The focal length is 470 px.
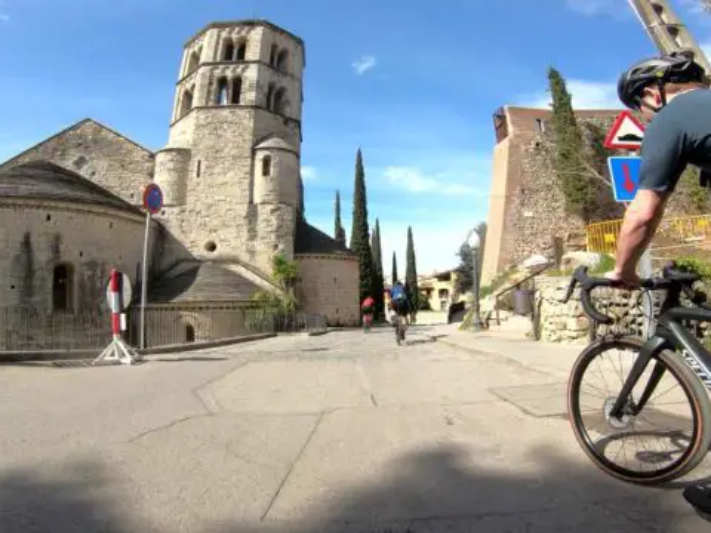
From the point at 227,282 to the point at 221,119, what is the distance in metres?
10.9

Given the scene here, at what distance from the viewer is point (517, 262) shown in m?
29.4

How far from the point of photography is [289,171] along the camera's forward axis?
28.6 meters

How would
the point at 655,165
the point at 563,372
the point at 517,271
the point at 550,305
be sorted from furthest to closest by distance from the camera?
the point at 517,271 → the point at 550,305 → the point at 563,372 → the point at 655,165

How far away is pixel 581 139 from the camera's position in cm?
2981

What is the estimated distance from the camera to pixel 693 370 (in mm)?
2059

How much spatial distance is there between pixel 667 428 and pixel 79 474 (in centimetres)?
318

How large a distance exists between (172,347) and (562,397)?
9.00 metres

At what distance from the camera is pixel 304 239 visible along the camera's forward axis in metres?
30.6

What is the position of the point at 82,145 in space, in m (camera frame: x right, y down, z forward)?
(-17.34, -7.65, 29.75)

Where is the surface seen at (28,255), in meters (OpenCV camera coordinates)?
(-13.41, -0.45, 19.25)

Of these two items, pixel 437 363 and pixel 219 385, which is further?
pixel 437 363

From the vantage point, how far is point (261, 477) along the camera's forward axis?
2.28 metres

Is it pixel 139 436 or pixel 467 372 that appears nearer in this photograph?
pixel 139 436

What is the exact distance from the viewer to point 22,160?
29.1m

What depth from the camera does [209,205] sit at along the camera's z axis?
28.2 m

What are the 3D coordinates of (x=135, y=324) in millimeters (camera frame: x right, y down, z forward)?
(-10055, 2675, 21436)

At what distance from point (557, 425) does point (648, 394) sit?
882 mm

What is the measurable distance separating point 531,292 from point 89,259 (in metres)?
18.4

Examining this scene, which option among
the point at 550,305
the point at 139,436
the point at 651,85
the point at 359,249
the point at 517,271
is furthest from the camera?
the point at 359,249

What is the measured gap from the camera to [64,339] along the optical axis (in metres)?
18.3

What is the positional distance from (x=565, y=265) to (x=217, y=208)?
21.1 meters

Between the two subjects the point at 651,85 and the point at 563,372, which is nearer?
the point at 651,85
